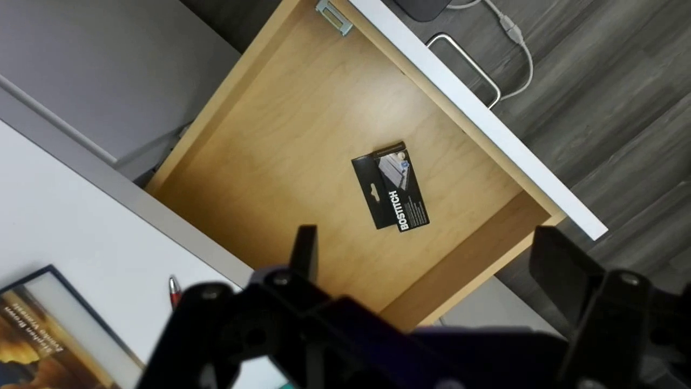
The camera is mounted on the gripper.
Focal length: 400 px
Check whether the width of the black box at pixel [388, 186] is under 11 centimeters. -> Yes.
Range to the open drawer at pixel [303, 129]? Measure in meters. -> Close to 0.503 meters.
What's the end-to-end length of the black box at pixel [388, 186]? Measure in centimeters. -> About 11.5 centimeters.
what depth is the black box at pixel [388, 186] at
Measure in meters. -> 0.509 meters or so.
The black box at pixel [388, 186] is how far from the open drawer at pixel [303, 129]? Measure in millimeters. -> About 132 millimeters apart.
